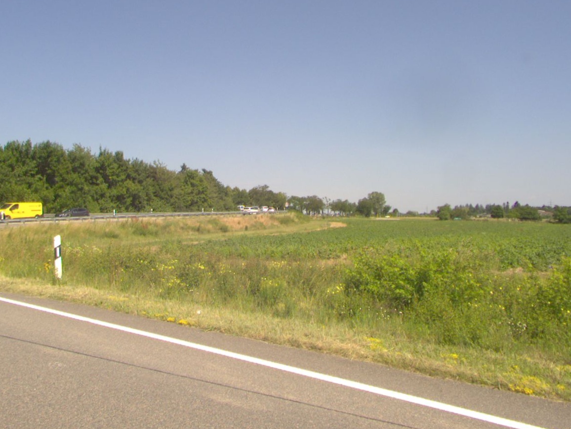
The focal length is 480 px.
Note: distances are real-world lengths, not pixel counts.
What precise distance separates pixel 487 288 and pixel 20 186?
191ft

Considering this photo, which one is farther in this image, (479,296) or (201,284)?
(201,284)

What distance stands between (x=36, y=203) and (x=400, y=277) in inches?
1922

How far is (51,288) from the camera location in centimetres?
877

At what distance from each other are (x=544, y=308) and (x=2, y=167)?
60008 mm

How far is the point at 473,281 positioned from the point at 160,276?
6631mm

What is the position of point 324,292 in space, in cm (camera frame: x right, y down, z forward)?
(74, 150, 995)

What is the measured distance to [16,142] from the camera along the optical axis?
58591 millimetres

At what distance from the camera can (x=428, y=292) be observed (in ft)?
28.3

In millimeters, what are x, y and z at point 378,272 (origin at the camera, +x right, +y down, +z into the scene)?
(1765, 1081, 9786)

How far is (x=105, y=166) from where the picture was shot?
6931 centimetres

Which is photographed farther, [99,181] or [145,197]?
[145,197]

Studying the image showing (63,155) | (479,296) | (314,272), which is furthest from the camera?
(63,155)

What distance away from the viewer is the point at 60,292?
8.49 metres

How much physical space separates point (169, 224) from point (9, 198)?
18.8 m

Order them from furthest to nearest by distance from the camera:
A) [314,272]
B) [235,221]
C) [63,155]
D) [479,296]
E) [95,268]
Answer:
[235,221] → [63,155] → [95,268] → [314,272] → [479,296]

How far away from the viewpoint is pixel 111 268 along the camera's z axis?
43.9 ft

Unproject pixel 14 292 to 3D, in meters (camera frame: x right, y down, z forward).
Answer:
(-5.13, 1.43, 8.62)

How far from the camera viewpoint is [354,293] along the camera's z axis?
9300 mm

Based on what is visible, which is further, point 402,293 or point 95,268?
point 95,268

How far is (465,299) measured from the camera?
834 cm

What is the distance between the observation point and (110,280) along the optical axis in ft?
40.9

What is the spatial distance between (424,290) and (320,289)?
2.24m
